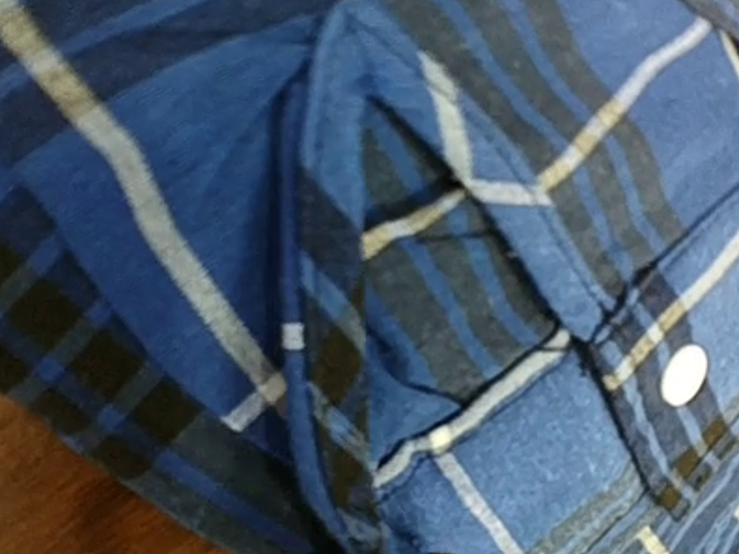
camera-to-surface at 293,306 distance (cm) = 7.9
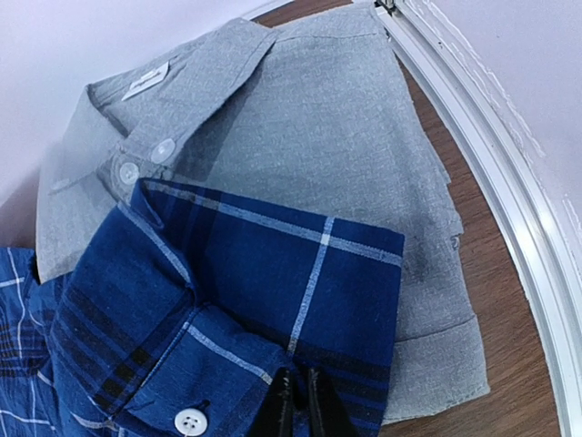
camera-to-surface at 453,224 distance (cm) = 10.9
